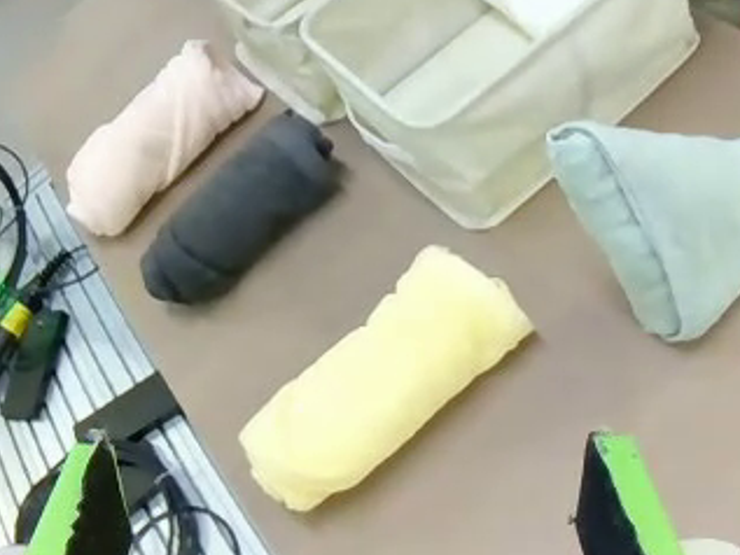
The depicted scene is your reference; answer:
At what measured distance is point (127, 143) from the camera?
828 millimetres

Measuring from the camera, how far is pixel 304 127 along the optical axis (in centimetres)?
75.6

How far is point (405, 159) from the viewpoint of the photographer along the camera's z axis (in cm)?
69.5

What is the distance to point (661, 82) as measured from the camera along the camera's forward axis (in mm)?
701

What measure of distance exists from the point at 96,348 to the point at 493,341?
1.954ft

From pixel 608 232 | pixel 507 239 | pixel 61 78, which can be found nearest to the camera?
pixel 608 232

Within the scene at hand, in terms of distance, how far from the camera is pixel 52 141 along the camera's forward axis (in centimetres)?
103.2

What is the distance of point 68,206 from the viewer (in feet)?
2.829

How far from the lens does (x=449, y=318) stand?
23.46 inches

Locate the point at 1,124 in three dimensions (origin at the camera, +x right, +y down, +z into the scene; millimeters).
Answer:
(-1301, -522, 2760)

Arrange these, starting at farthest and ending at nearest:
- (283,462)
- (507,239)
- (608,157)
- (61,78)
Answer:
(61,78)
(507,239)
(283,462)
(608,157)

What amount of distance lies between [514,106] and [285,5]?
0.438 meters

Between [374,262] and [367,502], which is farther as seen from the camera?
[374,262]

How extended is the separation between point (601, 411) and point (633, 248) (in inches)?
5.37

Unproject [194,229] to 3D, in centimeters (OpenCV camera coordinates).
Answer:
(-15.4, -4.1, 73.4)

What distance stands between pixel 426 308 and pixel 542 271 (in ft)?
0.378

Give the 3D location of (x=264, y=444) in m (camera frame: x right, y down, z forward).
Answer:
(-0.074, 0.119, 0.593)

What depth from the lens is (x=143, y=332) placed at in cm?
79.5

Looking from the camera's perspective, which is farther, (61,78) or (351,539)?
(61,78)

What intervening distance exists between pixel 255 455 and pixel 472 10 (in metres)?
0.491

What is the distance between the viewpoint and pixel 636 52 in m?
0.655

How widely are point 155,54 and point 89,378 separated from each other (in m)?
0.418

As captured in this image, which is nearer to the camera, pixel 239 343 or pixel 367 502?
pixel 367 502
